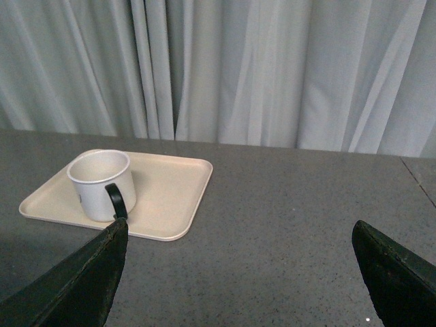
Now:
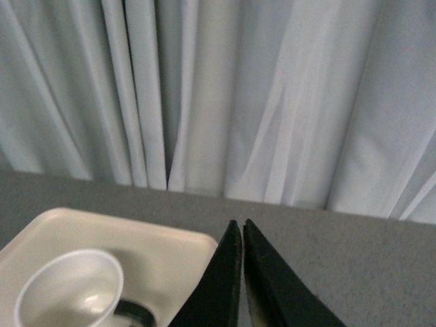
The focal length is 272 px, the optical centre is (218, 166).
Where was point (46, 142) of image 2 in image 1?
[83, 107]
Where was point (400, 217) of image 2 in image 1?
[349, 149]
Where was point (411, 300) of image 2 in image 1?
[345, 190]
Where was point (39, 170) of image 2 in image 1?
[76, 132]
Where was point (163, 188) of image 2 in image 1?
[172, 138]
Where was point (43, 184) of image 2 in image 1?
[80, 140]
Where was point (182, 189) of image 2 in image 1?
[186, 138]
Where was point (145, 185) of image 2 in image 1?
[158, 137]
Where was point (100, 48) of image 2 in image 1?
[127, 29]
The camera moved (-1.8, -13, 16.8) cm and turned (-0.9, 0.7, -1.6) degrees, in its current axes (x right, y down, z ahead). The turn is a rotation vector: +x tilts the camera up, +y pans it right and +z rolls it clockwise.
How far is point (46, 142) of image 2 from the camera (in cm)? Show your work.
Match in image 1: (83, 107)
Lens distortion: small
With the camera's turn undone = (83, 107) rotated by (0.9, -0.7, 1.6) degrees = (80, 98)
Shift in y = 98 - 142 = -44 px
Pixels from centre = 98 - 166 = -68 px
Depth = (focal length * move down - pixels from centre * move ahead) / shift = (272 * (-13) - (-68) * 16.8) / (-44) = (-3536 - (-1142.4)) / (-44) = -2393.6 / (-44) = 54.4 cm
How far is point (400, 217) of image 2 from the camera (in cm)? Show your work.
Match in image 1: (349, 149)
Lens distortion: small
With the camera's turn undone = (349, 149) rotated by (0.9, -0.7, 1.6) degrees = (346, 148)
Shift in y = 148 - 217 = -69 px
Pixels from centre = 148 - 166 = -18 px
Depth = (focal length * move down - pixels from centre * move ahead) / shift = (272 * (-13) - (-18) * 16.8) / (-69) = (-3536 - (-302.4)) / (-69) = -3233.6 / (-69) = 46.9 cm
